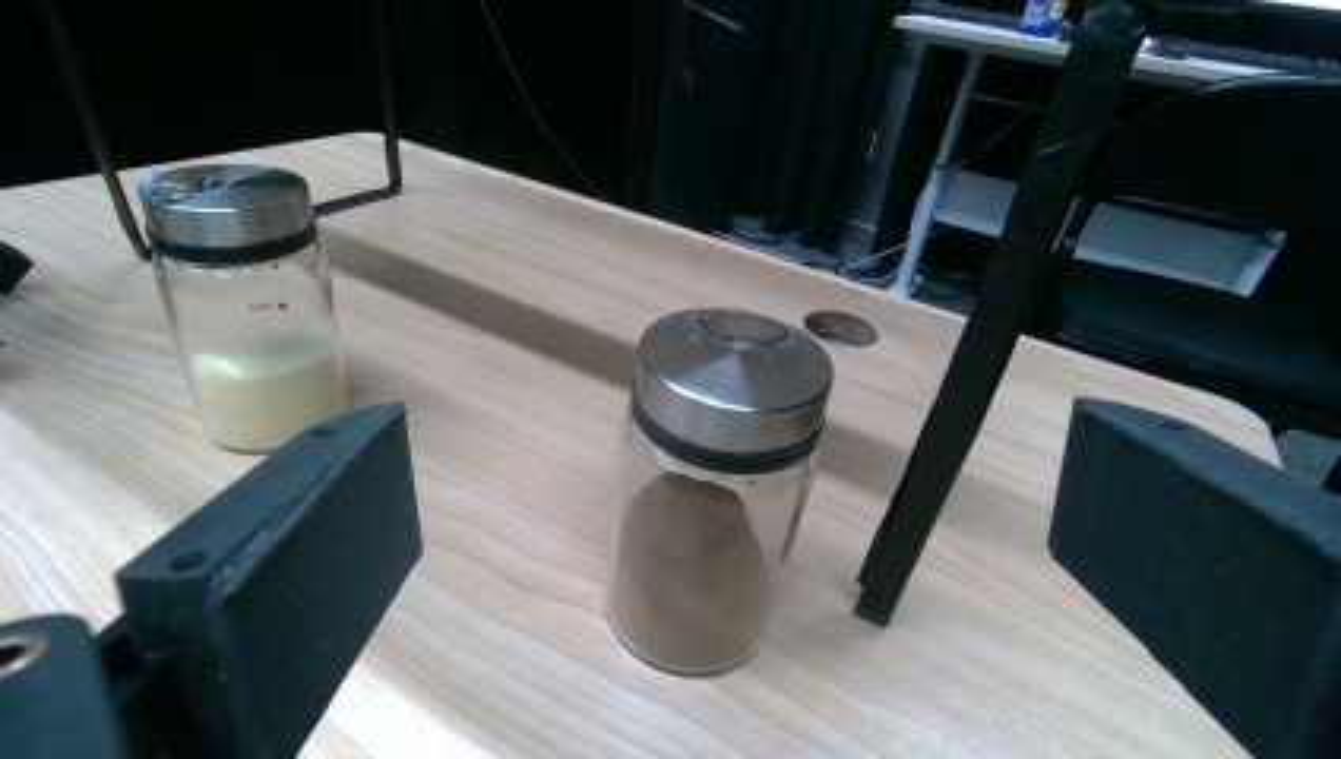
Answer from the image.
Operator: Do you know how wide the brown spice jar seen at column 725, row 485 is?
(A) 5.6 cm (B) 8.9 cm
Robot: A
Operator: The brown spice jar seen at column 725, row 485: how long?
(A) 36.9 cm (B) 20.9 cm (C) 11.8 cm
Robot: C
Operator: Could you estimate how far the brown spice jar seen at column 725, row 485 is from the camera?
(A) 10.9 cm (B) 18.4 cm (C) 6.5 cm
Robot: B
